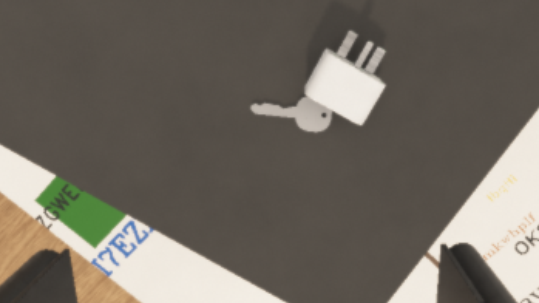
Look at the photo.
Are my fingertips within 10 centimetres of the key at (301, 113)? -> no
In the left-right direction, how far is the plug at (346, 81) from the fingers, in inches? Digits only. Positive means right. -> 1.6
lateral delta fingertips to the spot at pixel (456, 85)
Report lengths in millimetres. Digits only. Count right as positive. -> 125
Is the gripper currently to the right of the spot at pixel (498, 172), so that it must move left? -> no
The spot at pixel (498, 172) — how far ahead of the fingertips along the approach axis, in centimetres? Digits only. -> 25.6
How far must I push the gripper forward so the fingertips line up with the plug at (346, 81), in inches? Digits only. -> 8.5
